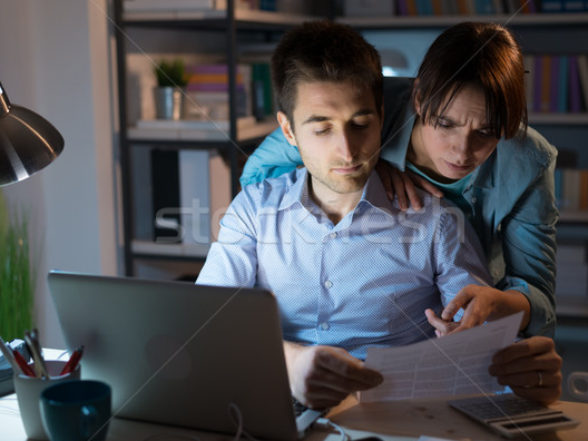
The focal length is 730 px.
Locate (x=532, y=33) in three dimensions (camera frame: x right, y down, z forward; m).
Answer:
(1.09, -0.85, 3.33)

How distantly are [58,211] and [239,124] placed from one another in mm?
701

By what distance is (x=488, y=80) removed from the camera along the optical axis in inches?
52.8

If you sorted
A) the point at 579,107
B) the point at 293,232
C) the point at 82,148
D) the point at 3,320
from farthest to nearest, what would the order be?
the point at 579,107 → the point at 82,148 → the point at 3,320 → the point at 293,232

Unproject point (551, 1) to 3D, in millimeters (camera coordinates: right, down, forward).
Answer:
(1025, -870, 2895)

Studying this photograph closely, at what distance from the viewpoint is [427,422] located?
1025 millimetres

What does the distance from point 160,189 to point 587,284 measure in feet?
5.93

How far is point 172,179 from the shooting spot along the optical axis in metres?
2.66

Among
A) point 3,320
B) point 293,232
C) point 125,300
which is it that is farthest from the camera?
point 3,320

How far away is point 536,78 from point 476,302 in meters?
2.07

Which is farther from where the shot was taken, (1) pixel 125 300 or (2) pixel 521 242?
(2) pixel 521 242

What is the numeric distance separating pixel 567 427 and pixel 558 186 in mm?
2254

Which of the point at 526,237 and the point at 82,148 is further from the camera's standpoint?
the point at 82,148

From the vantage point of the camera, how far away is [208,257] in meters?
1.53

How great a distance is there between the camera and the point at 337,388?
1.03 metres

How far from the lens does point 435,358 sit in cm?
101

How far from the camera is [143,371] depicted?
1004mm

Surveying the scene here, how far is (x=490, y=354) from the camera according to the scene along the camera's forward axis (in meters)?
1.06

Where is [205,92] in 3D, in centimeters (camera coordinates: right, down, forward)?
(-32, -46, 262)

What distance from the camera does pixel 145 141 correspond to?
260 cm

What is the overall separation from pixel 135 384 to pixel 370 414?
1.10 ft

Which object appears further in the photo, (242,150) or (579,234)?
(579,234)

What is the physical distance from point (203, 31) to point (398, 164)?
1810mm
